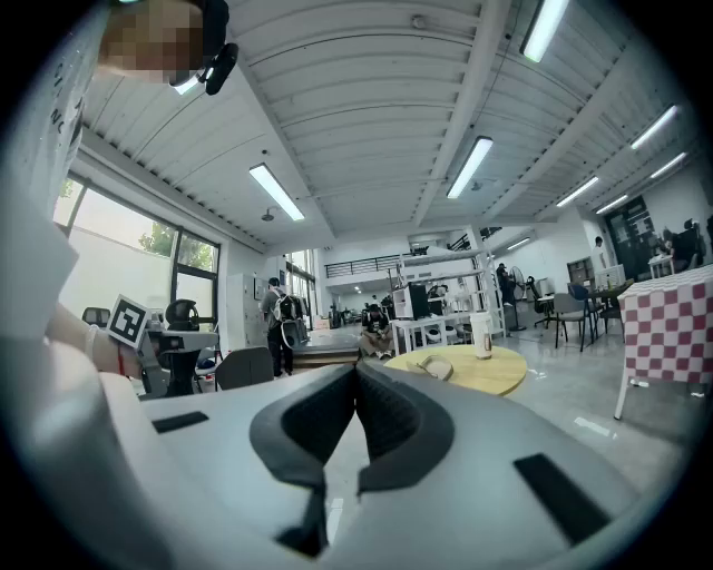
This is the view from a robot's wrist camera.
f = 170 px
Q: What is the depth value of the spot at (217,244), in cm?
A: ~285.2 cm
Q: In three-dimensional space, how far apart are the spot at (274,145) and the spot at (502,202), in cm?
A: ~428.7 cm
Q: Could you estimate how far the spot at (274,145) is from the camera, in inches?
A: ~58.7 in
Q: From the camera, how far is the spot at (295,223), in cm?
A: ~329.9 cm
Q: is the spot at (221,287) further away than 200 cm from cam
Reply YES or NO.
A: YES
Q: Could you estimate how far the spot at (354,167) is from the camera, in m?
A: ~2.068 m
